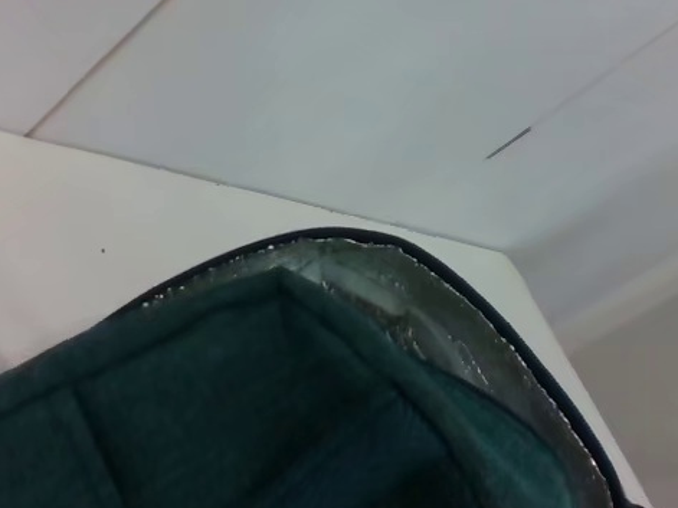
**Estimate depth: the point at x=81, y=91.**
The depth is 43.9 centimeters.

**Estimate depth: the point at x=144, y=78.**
The depth is 45.0 centimeters.

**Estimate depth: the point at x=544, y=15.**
The depth is 53.7 centimeters.

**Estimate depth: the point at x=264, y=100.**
The depth is 50.6 centimeters.

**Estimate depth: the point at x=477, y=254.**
The depth is 89.2 centimeters.

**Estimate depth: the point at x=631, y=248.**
The depth is 110.9 centimeters.

